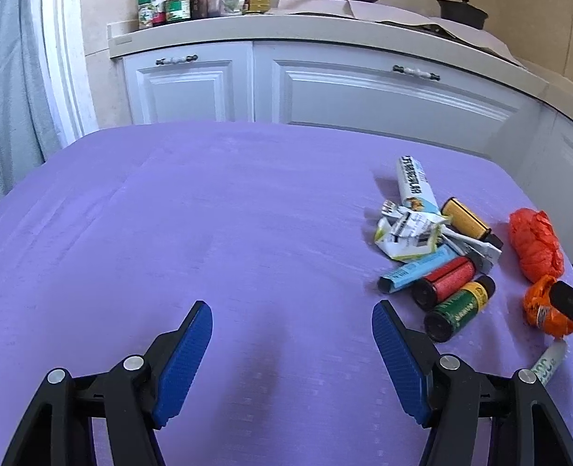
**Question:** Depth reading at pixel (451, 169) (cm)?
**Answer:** 34.2 cm

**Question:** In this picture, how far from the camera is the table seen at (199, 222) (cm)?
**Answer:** 24.7 cm

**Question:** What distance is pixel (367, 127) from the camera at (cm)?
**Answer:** 68.3 cm

